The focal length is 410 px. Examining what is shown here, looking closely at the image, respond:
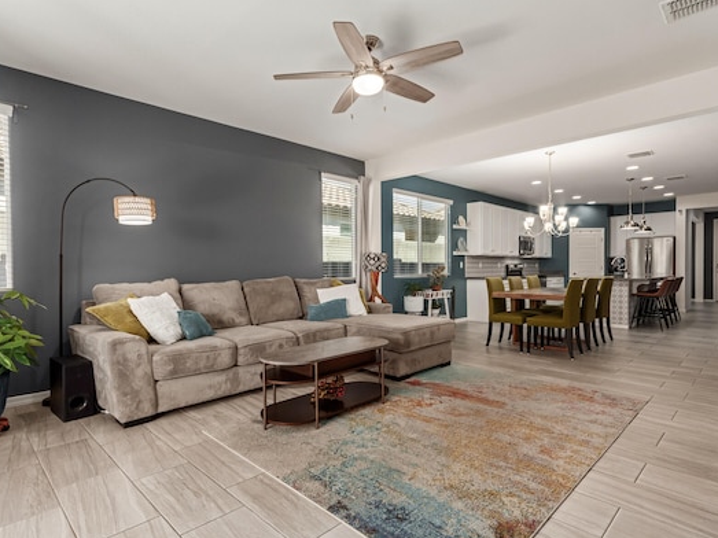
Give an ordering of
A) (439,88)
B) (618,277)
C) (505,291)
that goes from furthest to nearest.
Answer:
(618,277), (505,291), (439,88)

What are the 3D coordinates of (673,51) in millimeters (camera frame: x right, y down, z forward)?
(2385, -1654, 3308)

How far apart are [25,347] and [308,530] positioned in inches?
90.8

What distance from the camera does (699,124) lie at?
4.92 m

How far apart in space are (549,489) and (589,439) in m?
0.78

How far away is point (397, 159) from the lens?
6084mm

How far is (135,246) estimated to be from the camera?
3.94m

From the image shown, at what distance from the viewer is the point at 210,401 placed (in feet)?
10.9

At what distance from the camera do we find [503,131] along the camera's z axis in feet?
16.1

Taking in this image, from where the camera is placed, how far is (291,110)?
4.30 m

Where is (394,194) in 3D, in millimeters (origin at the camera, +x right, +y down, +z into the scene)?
(579, -1240, 6929)

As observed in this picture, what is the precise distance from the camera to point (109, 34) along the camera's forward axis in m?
2.84

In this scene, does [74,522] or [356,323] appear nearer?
[74,522]

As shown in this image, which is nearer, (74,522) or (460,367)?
(74,522)

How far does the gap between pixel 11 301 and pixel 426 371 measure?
3768mm

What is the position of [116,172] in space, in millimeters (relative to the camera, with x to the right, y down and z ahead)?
(-2303, -914, 3805)

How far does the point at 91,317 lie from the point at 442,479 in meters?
3.08

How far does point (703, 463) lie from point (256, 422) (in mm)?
2699

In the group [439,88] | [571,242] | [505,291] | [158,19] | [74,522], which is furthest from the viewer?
[571,242]

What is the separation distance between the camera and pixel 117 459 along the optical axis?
2320 millimetres

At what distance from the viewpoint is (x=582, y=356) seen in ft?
16.9

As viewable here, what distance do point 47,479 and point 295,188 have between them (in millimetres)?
4056

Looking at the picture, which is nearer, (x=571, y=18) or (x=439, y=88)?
(x=571, y=18)
